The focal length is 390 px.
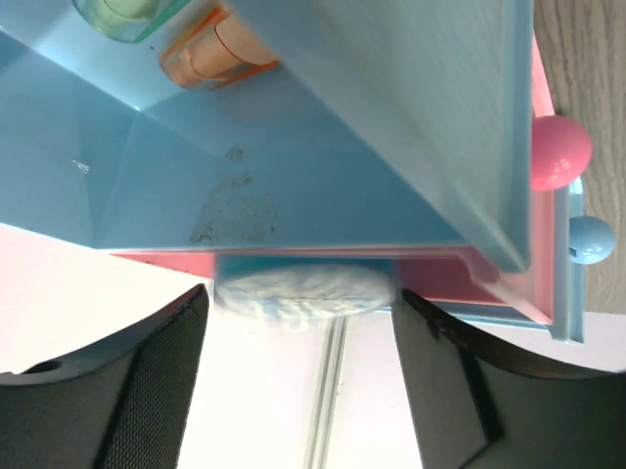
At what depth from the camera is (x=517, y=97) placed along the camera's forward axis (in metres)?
0.067

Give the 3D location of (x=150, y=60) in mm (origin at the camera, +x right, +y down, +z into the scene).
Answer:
(-62, -67, 144)

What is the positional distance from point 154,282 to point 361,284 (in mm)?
409

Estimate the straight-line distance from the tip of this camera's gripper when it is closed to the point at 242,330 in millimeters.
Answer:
468

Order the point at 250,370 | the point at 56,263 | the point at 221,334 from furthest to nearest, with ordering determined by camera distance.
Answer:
the point at 250,370, the point at 221,334, the point at 56,263

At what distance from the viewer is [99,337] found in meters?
0.422

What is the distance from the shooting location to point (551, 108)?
135 mm

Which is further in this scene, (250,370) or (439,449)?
(250,370)

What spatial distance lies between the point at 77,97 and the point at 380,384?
0.647m

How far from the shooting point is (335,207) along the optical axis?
0.088 metres

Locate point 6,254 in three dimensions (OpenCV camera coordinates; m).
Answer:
(-0.288, 0.017, 0.356)

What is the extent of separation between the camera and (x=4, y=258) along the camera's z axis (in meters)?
0.354

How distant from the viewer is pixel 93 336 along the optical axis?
1.370ft

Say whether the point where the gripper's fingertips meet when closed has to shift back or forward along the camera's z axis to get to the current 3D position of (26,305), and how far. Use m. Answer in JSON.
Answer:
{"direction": "forward", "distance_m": 0.220}

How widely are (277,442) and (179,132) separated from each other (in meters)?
0.638

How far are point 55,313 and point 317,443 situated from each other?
1.687 ft

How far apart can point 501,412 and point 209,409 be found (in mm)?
551

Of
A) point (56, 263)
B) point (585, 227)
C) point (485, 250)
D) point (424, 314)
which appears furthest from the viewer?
point (56, 263)

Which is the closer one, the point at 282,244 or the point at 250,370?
the point at 282,244

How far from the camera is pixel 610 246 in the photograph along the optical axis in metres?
0.147

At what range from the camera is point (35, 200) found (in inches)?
5.79

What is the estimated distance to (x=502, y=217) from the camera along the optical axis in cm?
6.2

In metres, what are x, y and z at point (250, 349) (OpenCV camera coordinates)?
(-0.099, 0.177, 0.602)

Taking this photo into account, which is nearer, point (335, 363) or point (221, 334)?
point (221, 334)

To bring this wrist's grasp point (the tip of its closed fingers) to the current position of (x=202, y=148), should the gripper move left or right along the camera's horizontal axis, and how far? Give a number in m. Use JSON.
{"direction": "left", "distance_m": 0.035}

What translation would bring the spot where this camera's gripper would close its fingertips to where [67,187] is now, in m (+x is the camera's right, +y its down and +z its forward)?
(-0.097, -0.038, 0.005)

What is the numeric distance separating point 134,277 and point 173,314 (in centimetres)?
39.0
